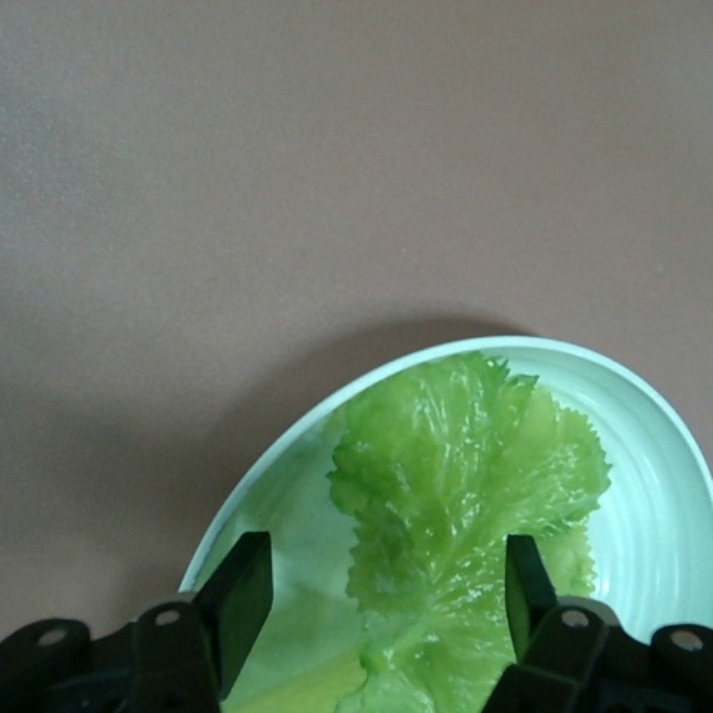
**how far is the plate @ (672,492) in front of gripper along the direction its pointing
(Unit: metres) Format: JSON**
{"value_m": 0.052}

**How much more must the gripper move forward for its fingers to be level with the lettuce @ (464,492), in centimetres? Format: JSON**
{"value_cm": 1.8}

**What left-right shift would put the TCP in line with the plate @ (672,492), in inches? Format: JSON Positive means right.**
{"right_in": 4.1}

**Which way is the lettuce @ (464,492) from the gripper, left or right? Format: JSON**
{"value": "right"}

